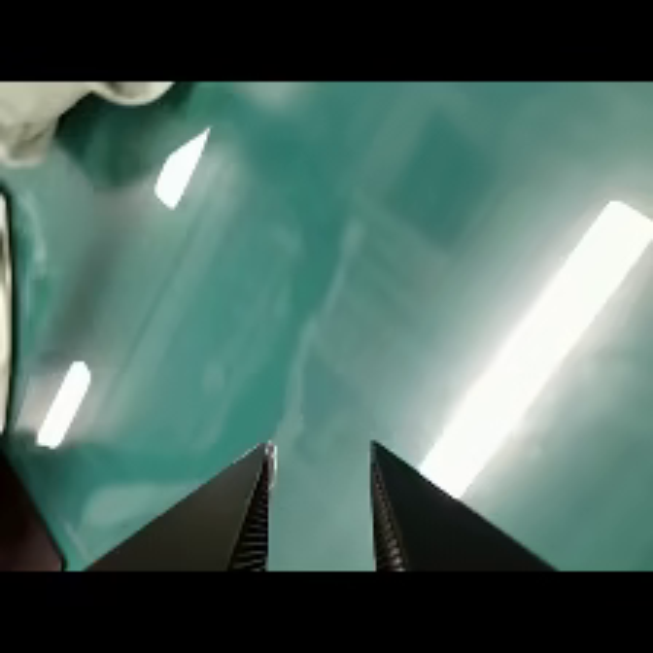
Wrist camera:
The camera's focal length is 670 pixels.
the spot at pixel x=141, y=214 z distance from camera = 53 centimeters
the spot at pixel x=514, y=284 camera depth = 34 centimeters
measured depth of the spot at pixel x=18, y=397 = 66 centimeters
